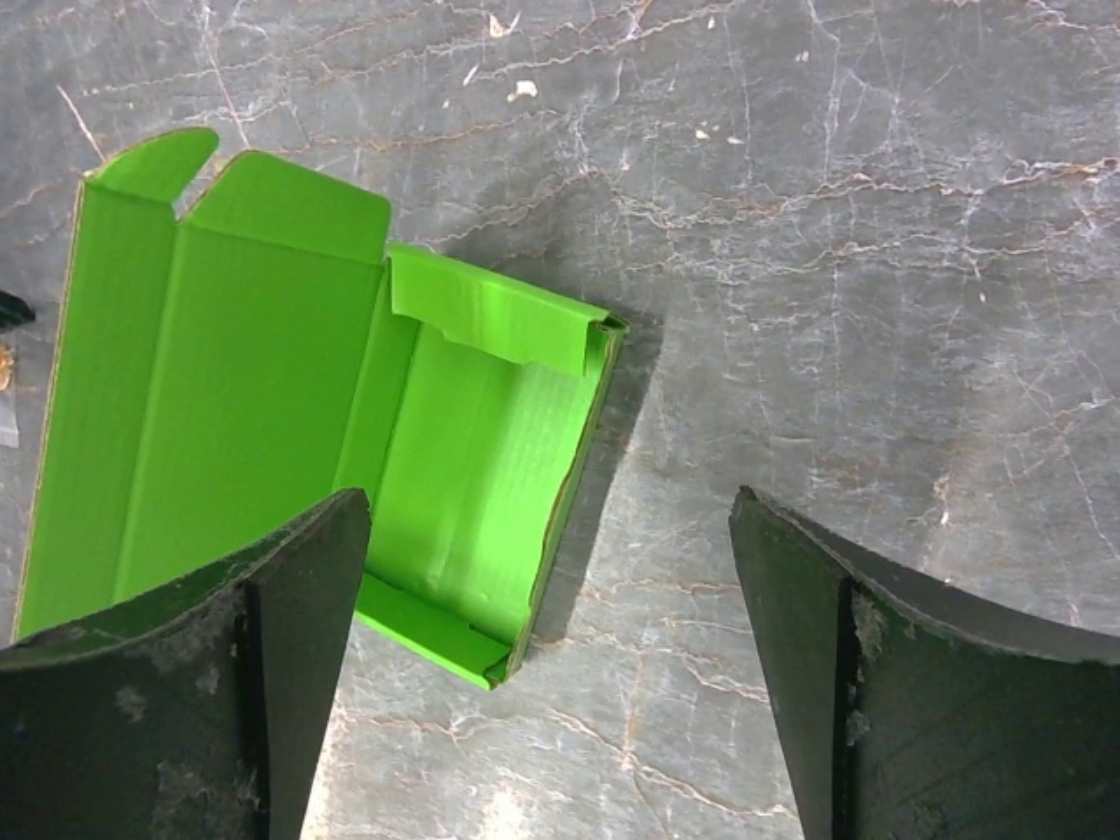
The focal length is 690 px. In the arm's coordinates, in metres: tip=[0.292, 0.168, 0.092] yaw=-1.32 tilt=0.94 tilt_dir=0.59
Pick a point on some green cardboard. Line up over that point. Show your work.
Green cardboard: pixel (263, 357)
Going straight down, the gripper lands at: (649, 471)
Offset right in the image ≈ -0.088 m
Offset up in the image ≈ 0.036 m
Image right, in the arm's axes = (cos(yaw), sin(yaw)) = (cos(-1.32), sin(-1.32)) = (0.248, -0.969)
Image up, in the arm's axes = (-sin(yaw), cos(yaw)) = (0.969, 0.248)
Move = offset right · image right + offset up · image up = -0.088 · (0.248, -0.969) + 0.036 · (0.969, 0.248) = (0.013, 0.094) m
New position = tip + move = (0.292, 0.168) + (0.013, 0.094) = (0.305, 0.262) m
Length of the move = √(0.013² + 0.094²) = 0.095 m
Lined up to begin with (within 0.02 m)? 0.095 ≥ 0.02, so no
